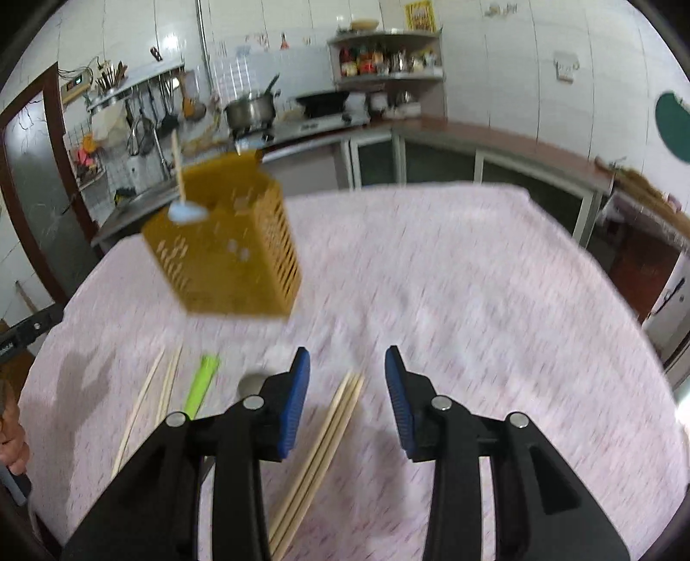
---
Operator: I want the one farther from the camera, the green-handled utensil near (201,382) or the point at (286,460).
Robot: The green-handled utensil near (201,382).
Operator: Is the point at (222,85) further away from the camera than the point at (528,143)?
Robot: Yes.
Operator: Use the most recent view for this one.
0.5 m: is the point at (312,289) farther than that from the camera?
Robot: No.
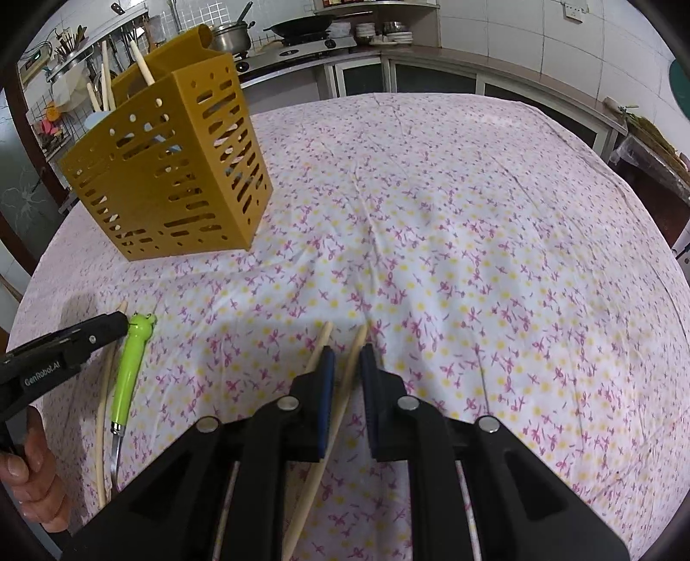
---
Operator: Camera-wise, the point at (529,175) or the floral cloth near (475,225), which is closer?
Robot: The floral cloth near (475,225).
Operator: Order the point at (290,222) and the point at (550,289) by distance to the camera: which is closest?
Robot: The point at (550,289).
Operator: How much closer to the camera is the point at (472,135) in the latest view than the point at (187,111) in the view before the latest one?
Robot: 0.761 m.
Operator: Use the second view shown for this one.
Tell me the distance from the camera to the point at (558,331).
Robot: ~0.114 m.
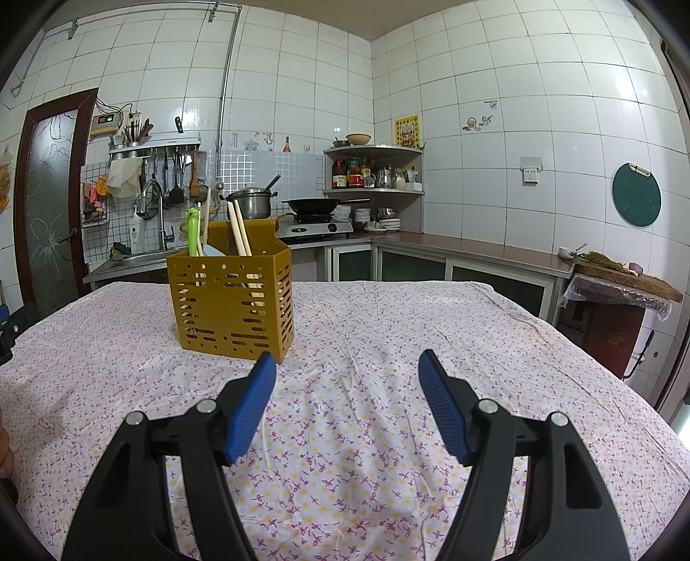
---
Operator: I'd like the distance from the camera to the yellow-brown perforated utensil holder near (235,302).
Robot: ~0.293 m.
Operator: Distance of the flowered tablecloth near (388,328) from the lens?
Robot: ~0.401 m.
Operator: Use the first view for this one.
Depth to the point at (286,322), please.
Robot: ~0.279 m.
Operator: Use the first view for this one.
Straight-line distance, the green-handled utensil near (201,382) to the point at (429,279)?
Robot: ~0.274 m.
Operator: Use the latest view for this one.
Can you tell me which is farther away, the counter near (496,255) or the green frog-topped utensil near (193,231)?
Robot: The counter.
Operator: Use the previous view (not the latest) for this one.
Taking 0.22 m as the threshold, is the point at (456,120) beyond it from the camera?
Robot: Yes.
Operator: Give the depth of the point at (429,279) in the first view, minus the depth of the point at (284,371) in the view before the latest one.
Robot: 0.178 m.
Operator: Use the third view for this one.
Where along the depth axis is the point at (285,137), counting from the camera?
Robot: ~1.658 m.
